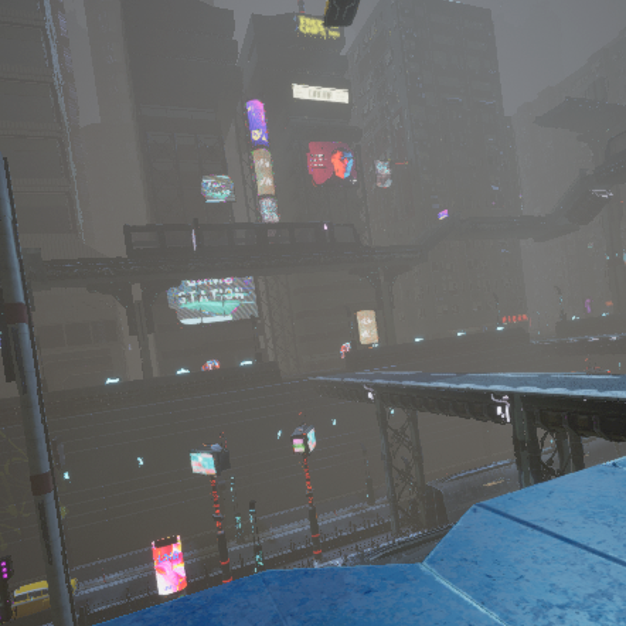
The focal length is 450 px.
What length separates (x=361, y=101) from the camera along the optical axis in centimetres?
7541

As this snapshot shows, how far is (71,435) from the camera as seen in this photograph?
36648 mm

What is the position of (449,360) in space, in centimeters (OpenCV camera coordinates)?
(1533, 548, 4949)

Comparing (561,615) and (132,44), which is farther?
(132,44)

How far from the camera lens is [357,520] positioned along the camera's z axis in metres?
36.4

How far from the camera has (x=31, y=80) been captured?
53545 mm

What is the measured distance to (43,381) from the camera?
38.9 meters

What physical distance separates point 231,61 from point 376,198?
2774 centimetres

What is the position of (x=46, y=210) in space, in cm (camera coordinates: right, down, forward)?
(-2906, -1085, 5276)

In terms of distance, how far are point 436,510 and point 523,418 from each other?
12.6 m

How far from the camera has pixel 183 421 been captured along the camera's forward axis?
39.6m

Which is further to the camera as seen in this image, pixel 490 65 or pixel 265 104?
pixel 490 65

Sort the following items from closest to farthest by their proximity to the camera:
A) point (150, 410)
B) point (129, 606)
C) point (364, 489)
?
point (129, 606) < point (150, 410) < point (364, 489)

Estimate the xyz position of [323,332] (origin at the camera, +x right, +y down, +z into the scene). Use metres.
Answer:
(1.44, 2.65, 56.41)

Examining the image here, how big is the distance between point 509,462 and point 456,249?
131ft

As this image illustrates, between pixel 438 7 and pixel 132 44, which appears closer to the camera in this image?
pixel 132 44

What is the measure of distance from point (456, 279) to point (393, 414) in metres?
26.8

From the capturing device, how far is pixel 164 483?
38.4 m

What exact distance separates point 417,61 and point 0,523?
229 ft

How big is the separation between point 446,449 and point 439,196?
118 feet

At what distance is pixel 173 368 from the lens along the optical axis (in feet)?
164

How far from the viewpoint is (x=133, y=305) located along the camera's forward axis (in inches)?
1700

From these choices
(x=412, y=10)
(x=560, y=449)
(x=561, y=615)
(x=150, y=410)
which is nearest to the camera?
(x=561, y=615)
